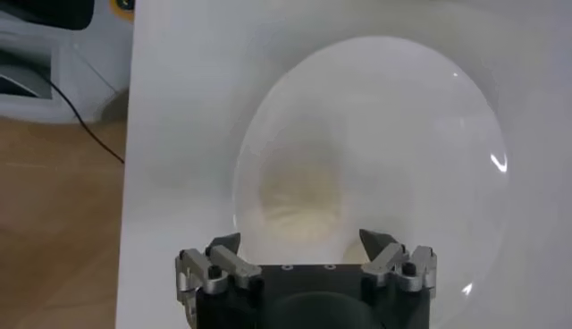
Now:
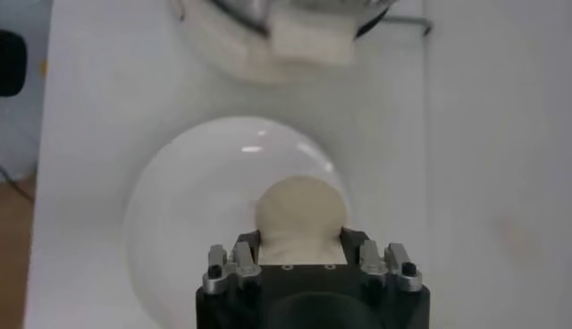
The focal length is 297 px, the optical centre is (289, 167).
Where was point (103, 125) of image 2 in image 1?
[211, 43]
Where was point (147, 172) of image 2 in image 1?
[266, 108]
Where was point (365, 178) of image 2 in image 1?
[526, 138]
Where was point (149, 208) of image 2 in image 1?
[266, 157]
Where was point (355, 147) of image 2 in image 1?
[517, 96]
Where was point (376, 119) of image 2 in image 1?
[550, 58]
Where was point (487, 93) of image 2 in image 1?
out of view
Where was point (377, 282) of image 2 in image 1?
on the gripper
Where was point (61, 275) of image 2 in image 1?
[162, 232]
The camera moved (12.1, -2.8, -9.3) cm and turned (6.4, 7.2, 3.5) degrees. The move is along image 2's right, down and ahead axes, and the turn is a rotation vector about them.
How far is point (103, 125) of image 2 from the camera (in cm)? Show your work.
Same point in image 1: (211, 43)
Lens distortion: small
Without the rotation = (211, 43) rotated by (-6.4, -7.2, -3.5) degrees = (167, 82)
Shift in x = 167 - 103 = 64 px
Pixels from centre = 167 - 289 = -122 px
Depth = (focal length * move right - pixels from centre * move ahead) / shift = (297 * 12.1 - (-122) * (-9.3)) / 64 = (3593.7 - 1134.6) / 64 = 2459.1 / 64 = 38.4 cm
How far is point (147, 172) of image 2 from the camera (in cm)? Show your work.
Same point in image 1: (266, 108)
Lens distortion: small
Without the rotation = (266, 108) rotated by (-6.4, -7.2, -3.5) degrees = (226, 144)
Shift in x = 226 - 147 = 79 px
Pixels from centre = 226 - 289 = -63 px
Depth = (focal length * move right - pixels from centre * move ahead) / shift = (297 * 12.1 - (-63) * (-9.3)) / 79 = (3593.7 - 585.9) / 79 = 3007.8 / 79 = 38.1 cm
